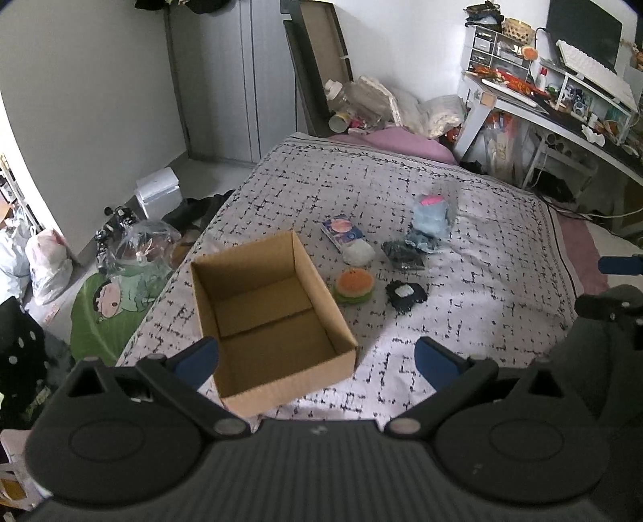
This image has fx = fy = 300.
Suppose the white appliance located at (x=157, y=193) got nudged directly toward the dark crinkled packet located at (x=403, y=254). Would it move to the right or left in the image?
Right

Answer true or false: the white appliance located at (x=157, y=193) is to the left of the small black pouch located at (x=406, y=295).
True

